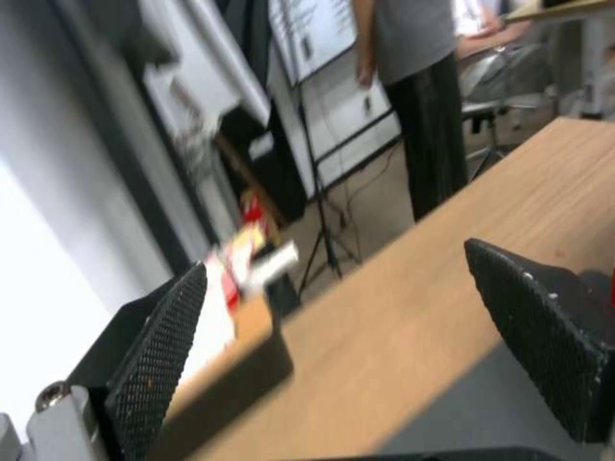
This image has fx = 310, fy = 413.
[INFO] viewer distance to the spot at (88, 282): 591 mm
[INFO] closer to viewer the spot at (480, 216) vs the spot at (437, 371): the spot at (437, 371)
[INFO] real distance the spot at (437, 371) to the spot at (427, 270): 147 mm
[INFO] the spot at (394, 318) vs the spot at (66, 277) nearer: the spot at (394, 318)
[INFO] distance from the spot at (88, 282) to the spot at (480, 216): 728 mm
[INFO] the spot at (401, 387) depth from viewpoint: 388 mm
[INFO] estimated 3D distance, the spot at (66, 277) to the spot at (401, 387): 592 mm
